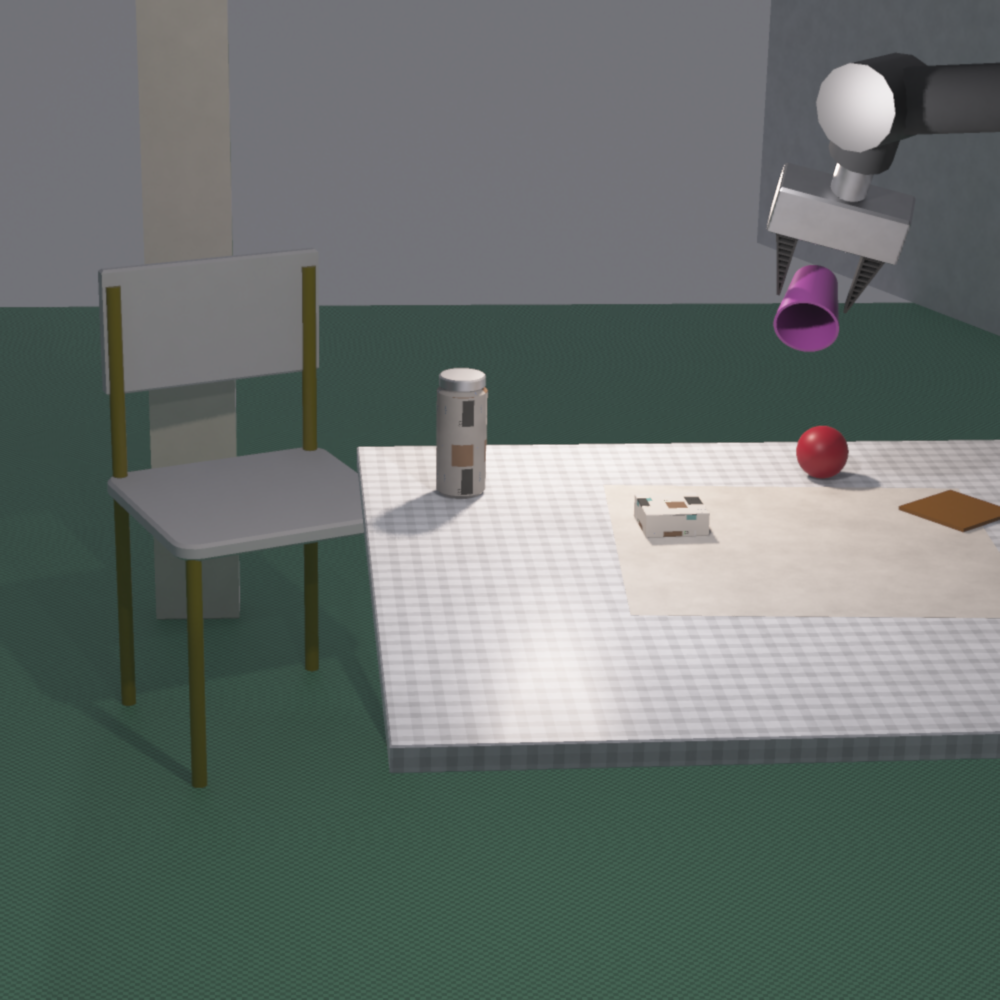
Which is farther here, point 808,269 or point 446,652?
point 808,269

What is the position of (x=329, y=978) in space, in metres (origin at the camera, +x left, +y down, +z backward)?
(0.258, 0.725, -3.458)

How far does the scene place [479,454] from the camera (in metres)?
2.79

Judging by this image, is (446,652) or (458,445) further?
(458,445)

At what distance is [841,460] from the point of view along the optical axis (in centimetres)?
287.8

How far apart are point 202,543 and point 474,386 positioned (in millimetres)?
1248

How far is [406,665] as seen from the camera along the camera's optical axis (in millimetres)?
2331

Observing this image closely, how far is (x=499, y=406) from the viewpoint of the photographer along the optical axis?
6.20 m

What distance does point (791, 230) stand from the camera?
8.268ft

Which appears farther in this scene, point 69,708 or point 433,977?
point 69,708

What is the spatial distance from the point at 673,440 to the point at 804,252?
209.0 cm

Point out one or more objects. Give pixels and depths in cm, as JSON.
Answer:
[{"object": "ball", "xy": [822, 452], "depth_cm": 286.8}, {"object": "tile", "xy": [954, 510], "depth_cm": 278.8}]

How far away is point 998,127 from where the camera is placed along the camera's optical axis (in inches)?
92.71

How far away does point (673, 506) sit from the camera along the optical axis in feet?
8.89

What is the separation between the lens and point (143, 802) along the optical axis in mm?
3985

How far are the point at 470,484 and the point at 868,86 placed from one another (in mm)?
731

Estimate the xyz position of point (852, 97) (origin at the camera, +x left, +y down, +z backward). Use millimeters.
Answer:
(-366, -418, -2372)

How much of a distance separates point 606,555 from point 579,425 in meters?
3.43
